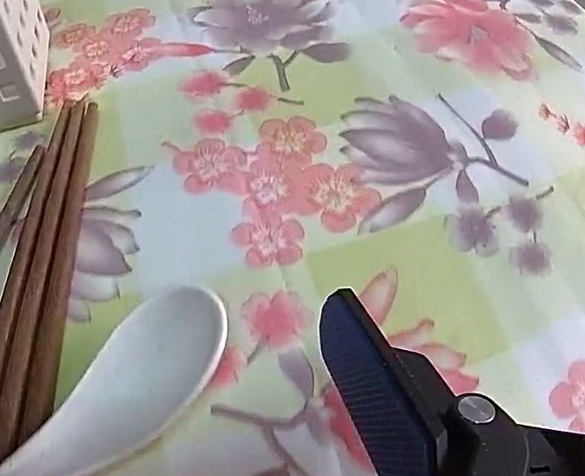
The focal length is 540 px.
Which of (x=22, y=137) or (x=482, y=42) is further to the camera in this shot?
(x=482, y=42)

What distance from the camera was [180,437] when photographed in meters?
0.15

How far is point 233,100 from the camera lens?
23.7cm

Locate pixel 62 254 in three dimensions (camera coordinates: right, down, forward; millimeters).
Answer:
(-84, 7, 185)

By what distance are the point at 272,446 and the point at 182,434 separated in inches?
1.06

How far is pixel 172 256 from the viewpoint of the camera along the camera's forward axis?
0.19 meters

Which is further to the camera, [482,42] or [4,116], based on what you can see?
[482,42]

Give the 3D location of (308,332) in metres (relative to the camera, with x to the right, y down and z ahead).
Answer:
(0.006, 0.030, 0.173)

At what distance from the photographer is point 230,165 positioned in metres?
0.21

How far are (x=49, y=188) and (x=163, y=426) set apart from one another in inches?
4.68

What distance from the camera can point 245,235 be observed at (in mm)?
195

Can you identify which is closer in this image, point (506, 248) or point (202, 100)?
point (506, 248)

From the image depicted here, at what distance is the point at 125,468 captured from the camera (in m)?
0.14

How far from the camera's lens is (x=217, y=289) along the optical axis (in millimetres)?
181

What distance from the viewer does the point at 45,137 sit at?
0.739 feet

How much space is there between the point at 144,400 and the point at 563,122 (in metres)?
0.21

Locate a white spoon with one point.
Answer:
(82, 439)

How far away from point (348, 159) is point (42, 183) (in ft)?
0.42
